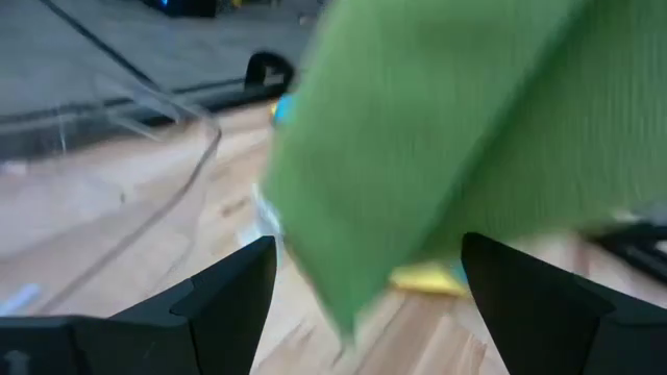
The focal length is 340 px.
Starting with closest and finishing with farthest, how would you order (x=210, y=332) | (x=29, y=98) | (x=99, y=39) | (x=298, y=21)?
(x=210, y=332) < (x=29, y=98) < (x=99, y=39) < (x=298, y=21)

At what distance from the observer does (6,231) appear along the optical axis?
23.9 centimetres

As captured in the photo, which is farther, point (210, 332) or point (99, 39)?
point (99, 39)

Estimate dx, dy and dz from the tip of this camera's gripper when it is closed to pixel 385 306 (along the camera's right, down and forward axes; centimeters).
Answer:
(3.2, 8.1, 18.1)

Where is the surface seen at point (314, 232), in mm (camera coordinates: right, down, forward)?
(-8, 15, 123)

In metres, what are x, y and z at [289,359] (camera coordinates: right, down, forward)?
(-0.033, 0.117, 0.232)

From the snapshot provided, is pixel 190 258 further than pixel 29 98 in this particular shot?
No

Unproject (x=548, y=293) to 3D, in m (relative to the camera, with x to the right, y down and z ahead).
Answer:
(0.043, 0.021, 0.068)

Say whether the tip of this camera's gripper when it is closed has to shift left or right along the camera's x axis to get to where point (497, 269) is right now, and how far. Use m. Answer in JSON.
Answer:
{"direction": "right", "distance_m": 0.031}

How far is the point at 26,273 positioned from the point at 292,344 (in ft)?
0.604

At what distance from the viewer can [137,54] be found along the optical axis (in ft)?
7.131

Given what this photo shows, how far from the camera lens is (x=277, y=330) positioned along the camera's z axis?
0.807ft

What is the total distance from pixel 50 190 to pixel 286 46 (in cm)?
318.0

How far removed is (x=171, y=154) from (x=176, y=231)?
0.352 feet

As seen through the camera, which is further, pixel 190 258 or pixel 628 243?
pixel 628 243

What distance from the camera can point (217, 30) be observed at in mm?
2936

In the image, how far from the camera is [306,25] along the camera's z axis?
3868 mm

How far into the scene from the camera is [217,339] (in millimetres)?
66

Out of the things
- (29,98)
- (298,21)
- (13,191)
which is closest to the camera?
(13,191)

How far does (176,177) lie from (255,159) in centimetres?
9.1

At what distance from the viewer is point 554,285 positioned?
68 mm

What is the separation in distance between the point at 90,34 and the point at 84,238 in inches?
103.77

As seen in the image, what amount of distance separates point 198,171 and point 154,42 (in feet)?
8.473

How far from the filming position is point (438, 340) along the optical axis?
28.2 cm

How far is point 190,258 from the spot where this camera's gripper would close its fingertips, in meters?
0.206

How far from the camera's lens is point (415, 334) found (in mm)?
278

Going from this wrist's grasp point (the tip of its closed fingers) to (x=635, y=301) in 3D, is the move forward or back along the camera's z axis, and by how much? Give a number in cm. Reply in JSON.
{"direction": "back", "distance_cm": 4.7}
